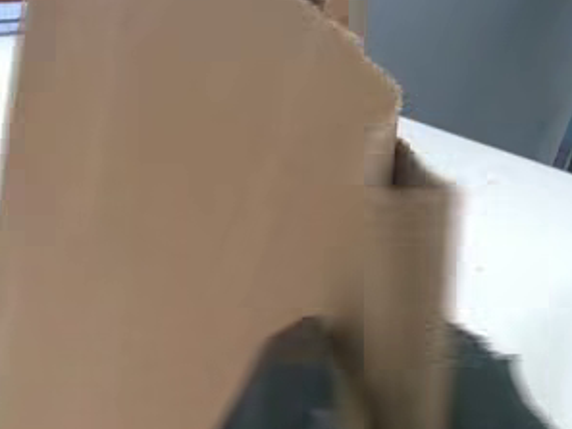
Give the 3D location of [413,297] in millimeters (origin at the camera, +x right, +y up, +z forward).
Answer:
(12, -8, 72)

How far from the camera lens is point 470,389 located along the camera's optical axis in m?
0.069

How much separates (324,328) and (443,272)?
1.7cm

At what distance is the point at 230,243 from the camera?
0.361 ft

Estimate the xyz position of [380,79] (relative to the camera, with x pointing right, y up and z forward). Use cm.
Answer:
(1.0, 1.4, 8.3)

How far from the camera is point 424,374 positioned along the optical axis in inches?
2.74

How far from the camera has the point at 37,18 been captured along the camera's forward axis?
0.222m

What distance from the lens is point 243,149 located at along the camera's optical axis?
0.110 metres

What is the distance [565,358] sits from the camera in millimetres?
352

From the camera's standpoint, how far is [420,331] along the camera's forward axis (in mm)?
71

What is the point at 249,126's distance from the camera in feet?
0.357

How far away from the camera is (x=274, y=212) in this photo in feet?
0.328

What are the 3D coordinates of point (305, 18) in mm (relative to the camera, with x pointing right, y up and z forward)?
(2, 25, 99)

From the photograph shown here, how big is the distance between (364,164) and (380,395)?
25 millimetres
